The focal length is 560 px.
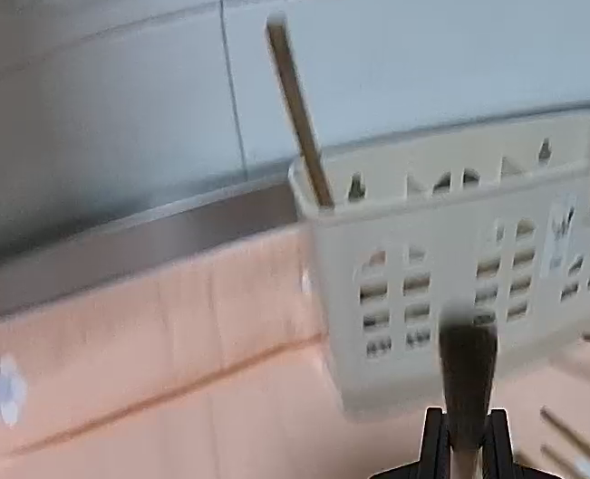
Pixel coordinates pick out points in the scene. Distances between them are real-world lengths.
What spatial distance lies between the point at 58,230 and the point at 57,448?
0.465ft

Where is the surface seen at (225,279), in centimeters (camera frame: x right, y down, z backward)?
(-4.5, 2.4, -35.2)

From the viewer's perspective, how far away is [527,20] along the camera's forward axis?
358mm

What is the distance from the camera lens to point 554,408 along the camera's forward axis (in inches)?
11.66

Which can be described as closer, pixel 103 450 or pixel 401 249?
pixel 401 249

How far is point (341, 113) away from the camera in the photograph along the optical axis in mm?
366

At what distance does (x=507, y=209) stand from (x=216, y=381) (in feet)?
0.721

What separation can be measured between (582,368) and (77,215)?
1.134 feet

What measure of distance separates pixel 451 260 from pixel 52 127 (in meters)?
0.251

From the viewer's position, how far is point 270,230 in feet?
1.174

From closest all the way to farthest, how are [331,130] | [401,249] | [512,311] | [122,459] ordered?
[401,249], [512,311], [122,459], [331,130]

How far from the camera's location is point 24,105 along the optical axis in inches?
12.19

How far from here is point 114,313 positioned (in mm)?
345

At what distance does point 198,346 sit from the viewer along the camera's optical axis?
0.353 meters

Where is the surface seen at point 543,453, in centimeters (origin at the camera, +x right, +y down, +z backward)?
(13.4, 12.0, -27.2)

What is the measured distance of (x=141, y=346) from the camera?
34.8cm

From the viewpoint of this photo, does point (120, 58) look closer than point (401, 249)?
No

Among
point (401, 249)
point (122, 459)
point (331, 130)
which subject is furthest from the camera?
point (331, 130)

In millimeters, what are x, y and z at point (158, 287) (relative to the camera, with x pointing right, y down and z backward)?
(-88, 28, -346)

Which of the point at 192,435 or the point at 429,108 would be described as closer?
the point at 192,435

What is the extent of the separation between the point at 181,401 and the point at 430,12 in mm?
302

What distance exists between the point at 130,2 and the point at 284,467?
27.9 centimetres

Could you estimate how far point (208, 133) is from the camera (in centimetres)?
35.1
